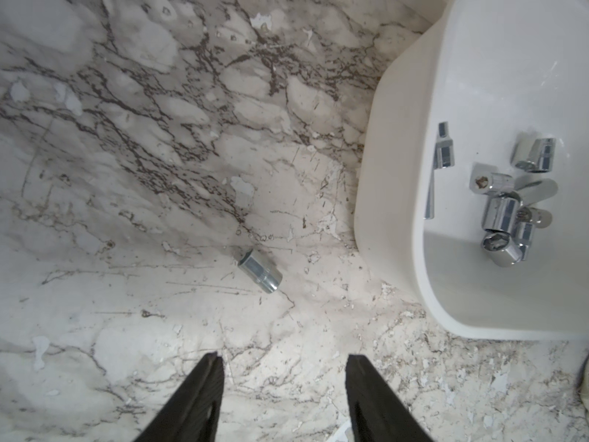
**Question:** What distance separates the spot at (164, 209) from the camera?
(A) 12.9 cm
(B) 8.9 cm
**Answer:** A

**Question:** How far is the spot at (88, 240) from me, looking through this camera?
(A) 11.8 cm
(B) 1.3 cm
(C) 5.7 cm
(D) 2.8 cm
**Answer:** A

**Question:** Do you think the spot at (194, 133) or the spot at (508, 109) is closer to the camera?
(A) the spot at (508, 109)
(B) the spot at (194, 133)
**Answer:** B

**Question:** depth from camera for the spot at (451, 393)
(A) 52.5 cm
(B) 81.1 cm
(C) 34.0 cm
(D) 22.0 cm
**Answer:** D

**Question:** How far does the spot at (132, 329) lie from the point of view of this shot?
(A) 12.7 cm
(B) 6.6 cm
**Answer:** A

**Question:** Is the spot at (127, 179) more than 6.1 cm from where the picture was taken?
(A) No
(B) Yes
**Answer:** B

